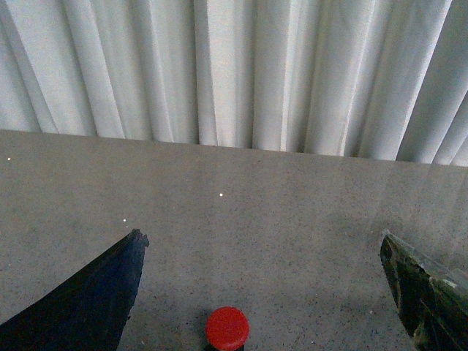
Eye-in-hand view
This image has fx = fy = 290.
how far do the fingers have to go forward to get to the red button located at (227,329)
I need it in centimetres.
6.9 centimetres

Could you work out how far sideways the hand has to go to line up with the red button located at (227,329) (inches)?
Left: 0.6 inches

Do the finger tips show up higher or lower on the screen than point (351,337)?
Higher

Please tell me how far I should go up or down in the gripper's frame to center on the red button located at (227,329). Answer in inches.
Down: 6.2 inches

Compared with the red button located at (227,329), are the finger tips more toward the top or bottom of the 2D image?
Top

